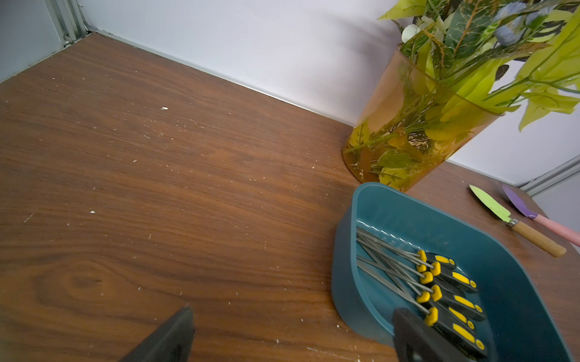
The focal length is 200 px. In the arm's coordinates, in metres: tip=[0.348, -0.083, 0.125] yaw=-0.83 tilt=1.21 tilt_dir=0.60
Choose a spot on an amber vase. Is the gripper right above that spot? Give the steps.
Amber vase: at (417, 122)
Spot straight below the gripper: (247, 344)
Error right in the image: about 0.184 m
Error up in the image: about 0.232 m
Image right, in the arm's axes = (cos(yaw), sin(yaw)) = (cos(-0.83), sin(-0.83)) = (0.675, -0.738)
Image up, in the arm's axes = (-sin(yaw), cos(yaw)) = (0.738, 0.675)
Move = error right * image right + error up * image up = 0.184 * (0.675, -0.738) + 0.232 * (0.738, 0.675) = (0.295, 0.021) m
Goal = tip + move = (0.348, -0.083) + (0.295, 0.021) = (0.643, -0.062) m
Length of the move = sqrt(0.295^2 + 0.021^2) = 0.296 m
Lined up (within 0.02 m)? 0.296 >= 0.02, so no
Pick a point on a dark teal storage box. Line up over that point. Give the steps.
Dark teal storage box: at (395, 216)
Spot straight below the gripper: (247, 344)
Error right in the image: about 0.179 m
Error up in the image: about 0.138 m
Image right, in the arm's axes = (cos(yaw), sin(yaw)) = (cos(-0.83), sin(-0.83)) = (0.675, -0.738)
Image up, in the arm's axes = (-sin(yaw), cos(yaw)) = (0.738, 0.675)
Move = error right * image right + error up * image up = 0.179 * (0.675, -0.738) + 0.138 * (0.738, 0.675) = (0.223, -0.039) m
Goal = tip + move = (0.348, -0.083) + (0.223, -0.039) = (0.571, -0.122) m
Length of the move = sqrt(0.223^2 + (-0.039)^2) = 0.226 m
Lined up already (within 0.02 m)? 0.226 >= 0.02, so no
